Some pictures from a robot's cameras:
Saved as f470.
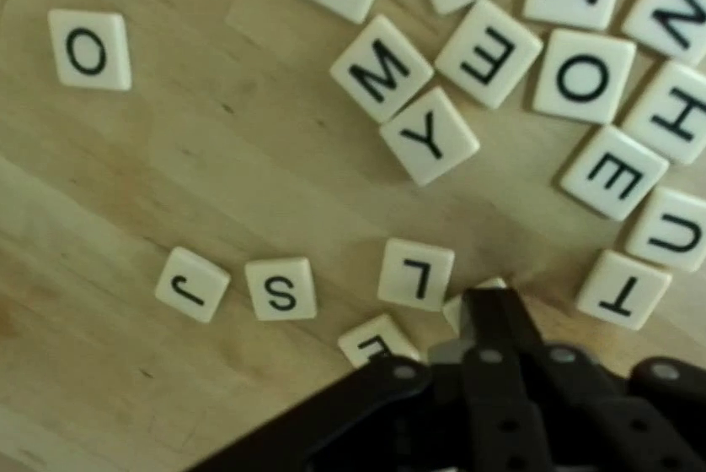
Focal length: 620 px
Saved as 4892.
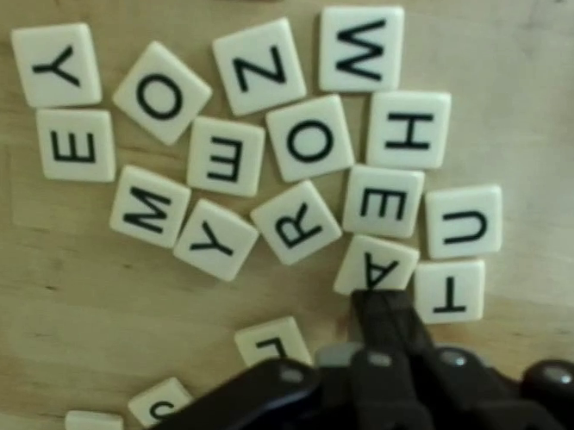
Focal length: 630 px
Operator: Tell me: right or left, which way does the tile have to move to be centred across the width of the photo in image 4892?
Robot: Right
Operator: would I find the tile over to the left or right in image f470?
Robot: Right
